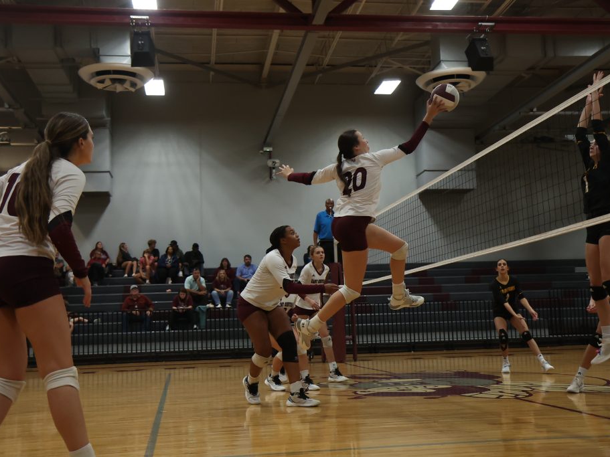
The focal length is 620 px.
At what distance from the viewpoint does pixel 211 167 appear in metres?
20.5

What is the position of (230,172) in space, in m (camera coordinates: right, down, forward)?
(-2.45, -1.83, 20.56)

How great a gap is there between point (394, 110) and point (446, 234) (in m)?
4.54

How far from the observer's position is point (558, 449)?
3.75 meters

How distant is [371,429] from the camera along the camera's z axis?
4696 mm

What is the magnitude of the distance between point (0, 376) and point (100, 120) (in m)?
17.2

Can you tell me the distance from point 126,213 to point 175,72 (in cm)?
487

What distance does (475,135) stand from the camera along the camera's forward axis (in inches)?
824

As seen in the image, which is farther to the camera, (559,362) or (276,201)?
(276,201)

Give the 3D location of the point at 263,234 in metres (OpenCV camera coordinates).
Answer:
(-1.37, 0.20, 20.50)

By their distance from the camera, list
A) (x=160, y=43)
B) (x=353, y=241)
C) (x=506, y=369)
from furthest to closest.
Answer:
(x=160, y=43) → (x=506, y=369) → (x=353, y=241)

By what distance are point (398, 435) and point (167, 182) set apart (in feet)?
55.5

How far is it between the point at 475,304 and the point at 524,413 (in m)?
10.5

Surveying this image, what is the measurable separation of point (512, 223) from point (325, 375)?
12.6 m

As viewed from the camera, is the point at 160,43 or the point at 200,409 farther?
the point at 160,43

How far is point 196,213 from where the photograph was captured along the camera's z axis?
2026cm

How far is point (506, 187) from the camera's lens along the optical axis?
19.0m

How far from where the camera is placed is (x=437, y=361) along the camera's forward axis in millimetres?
11579

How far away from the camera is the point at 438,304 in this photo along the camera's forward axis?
1545cm

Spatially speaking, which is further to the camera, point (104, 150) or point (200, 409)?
point (104, 150)

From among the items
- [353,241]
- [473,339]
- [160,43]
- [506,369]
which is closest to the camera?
[353,241]

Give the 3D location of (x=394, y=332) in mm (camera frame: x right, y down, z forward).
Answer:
(2128, 2462, 14782)

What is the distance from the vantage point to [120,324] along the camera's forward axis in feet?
47.3
